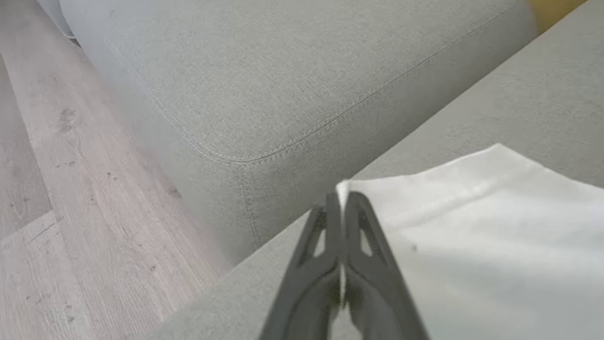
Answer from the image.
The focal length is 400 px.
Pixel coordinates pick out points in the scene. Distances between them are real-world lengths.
Query: Find the distance between the spot at <24, 81> and the spot at <31, 136>.
Result: Approximately 15.5in.
Query: please estimate depth for the spot at <31, 136>
Result: Approximately 48.4in.
Query: The spot at <97, 226> vs the spot at <202, 189>: is the first one nearer the camera? Write 1 for yes and 0 for no.
Result: 0
Query: What is the distance between the camera and the spot at <167, 75>?
Result: Approximately 22.2in.
